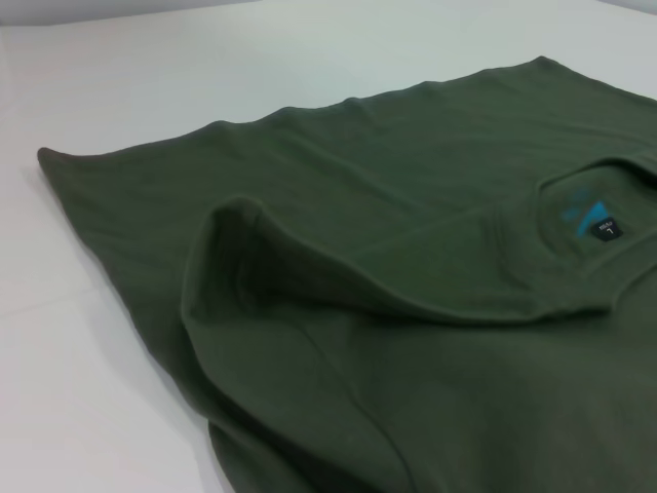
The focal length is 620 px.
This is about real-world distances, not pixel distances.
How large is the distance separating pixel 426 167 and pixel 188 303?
22.8 centimetres

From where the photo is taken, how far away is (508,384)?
10.60 inches

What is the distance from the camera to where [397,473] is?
0.769ft

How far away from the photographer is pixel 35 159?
467 mm

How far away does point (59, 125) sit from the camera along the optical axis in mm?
520

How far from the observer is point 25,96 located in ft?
1.895

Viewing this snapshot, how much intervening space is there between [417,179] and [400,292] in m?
0.144

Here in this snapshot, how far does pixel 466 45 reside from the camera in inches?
29.01

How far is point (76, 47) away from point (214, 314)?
0.525m

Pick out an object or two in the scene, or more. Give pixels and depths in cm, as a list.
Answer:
- folded sleeve (246, 258): 31.3 cm
- shirt (360, 390): 27.0 cm

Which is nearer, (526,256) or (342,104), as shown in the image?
(526,256)

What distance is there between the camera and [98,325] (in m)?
0.311

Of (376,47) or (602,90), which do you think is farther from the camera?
(376,47)

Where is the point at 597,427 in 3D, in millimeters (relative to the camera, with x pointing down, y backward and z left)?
(72, -256, -112)

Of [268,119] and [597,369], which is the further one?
[268,119]

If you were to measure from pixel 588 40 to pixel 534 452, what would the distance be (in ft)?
2.164

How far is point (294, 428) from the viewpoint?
24.9 cm

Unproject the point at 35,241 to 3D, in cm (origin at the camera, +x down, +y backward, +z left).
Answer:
(-0.5, -37.4, 17.0)
